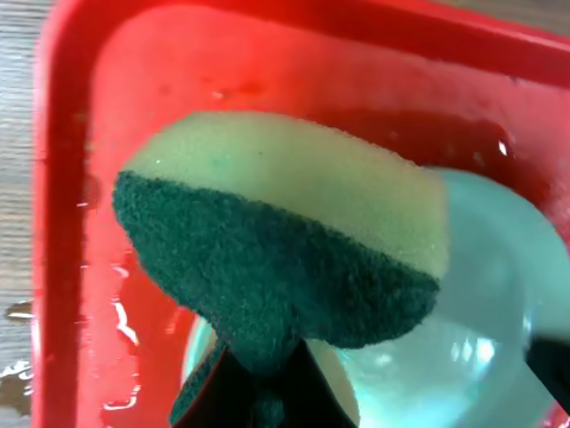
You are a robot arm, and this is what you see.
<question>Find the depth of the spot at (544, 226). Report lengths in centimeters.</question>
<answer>17.8 cm</answer>
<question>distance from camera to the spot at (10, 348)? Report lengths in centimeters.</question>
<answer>16.0 cm</answer>
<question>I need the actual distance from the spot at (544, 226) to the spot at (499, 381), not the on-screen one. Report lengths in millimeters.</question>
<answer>90 mm</answer>
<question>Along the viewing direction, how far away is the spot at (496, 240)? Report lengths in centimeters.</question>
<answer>18.3 cm</answer>
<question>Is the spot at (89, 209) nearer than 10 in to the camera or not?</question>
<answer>yes</answer>
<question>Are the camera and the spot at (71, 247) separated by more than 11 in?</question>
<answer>no</answer>
